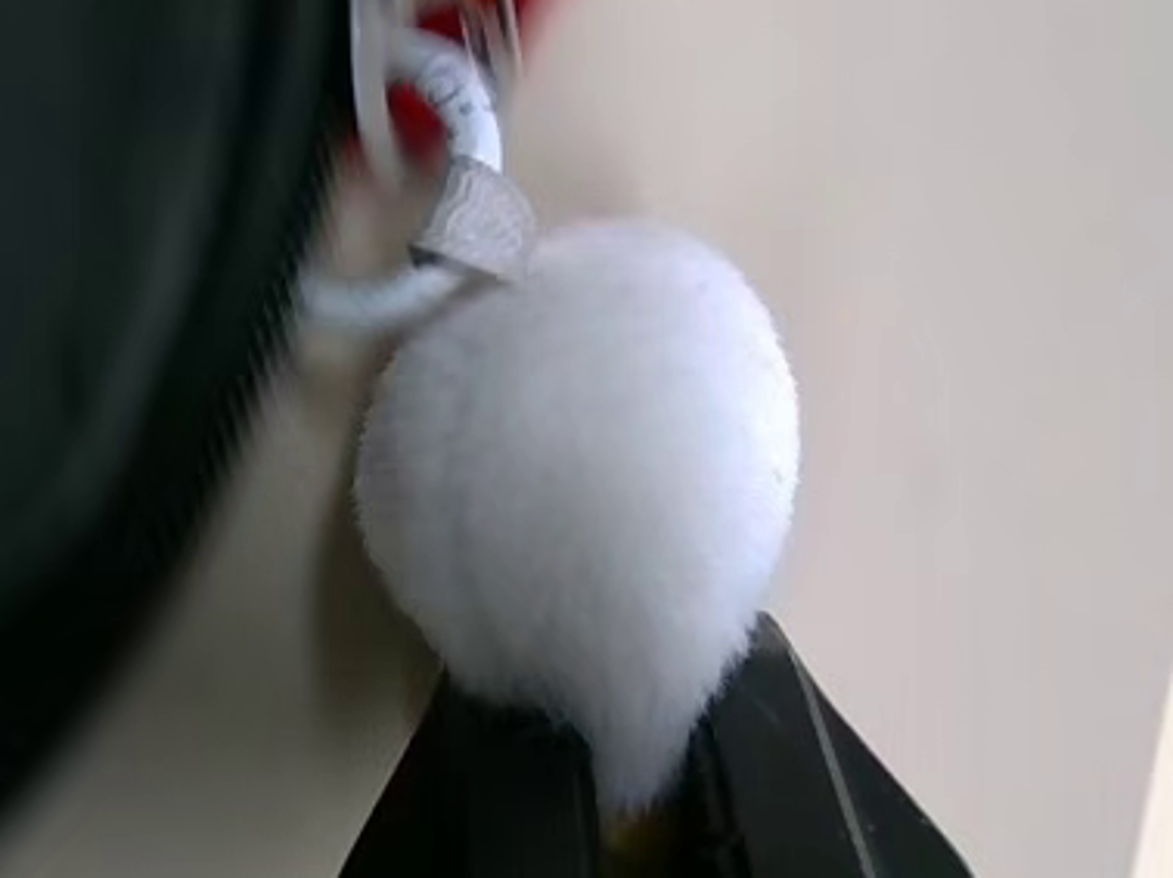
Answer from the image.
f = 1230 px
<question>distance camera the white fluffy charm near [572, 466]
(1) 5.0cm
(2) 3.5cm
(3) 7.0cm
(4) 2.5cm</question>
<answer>3</answer>
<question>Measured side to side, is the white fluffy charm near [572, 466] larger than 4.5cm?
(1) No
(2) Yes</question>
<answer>1</answer>
